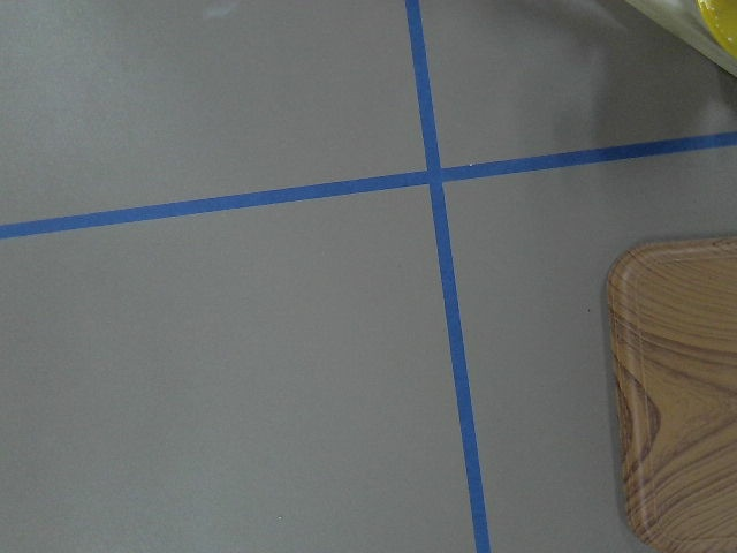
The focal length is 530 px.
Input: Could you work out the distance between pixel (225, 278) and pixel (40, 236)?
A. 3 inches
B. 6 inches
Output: B.
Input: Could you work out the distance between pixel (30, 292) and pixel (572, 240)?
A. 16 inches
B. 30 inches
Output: A.
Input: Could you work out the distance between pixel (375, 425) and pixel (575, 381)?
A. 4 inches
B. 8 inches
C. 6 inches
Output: C.
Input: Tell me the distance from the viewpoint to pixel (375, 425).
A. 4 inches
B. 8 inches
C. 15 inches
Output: C.
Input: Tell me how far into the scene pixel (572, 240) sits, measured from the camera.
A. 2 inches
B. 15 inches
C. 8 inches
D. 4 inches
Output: B.
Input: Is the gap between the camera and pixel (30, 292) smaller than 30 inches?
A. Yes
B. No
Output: A.
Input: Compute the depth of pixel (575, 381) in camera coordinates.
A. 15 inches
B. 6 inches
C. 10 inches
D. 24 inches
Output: A.
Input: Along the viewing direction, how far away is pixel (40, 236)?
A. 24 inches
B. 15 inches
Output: B.
